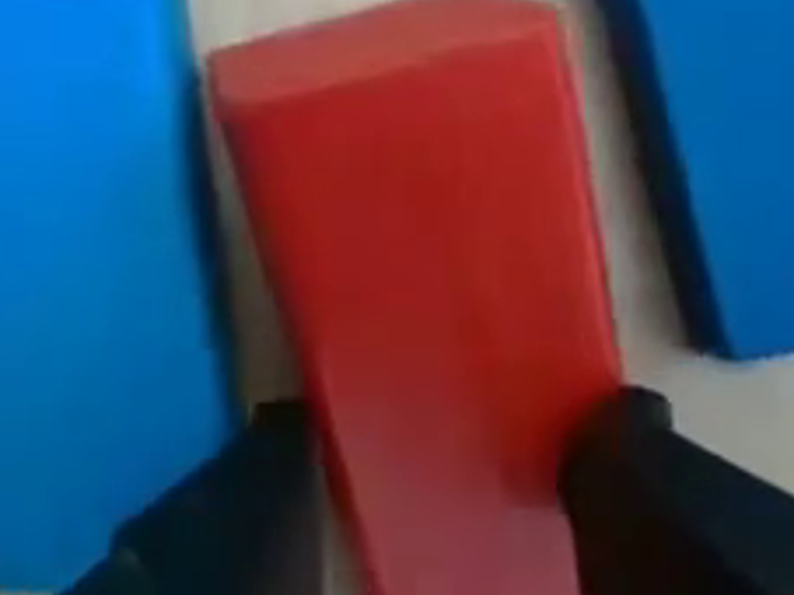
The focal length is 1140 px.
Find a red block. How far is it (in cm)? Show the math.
Position in the image: (421, 285)
Edge pixels: (297, 368), (604, 272)
Span in the image = √((604 − 297)² + (368 − 272)²) = 322 px
Actual span ≈ 2.7 cm
Distance from the camera = focal length × actual span ÷ span in the image = 1140 × 2.7 ÷ 322 = 9.6 cm
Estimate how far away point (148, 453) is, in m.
0.096
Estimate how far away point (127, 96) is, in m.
0.096
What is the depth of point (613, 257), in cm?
11.1
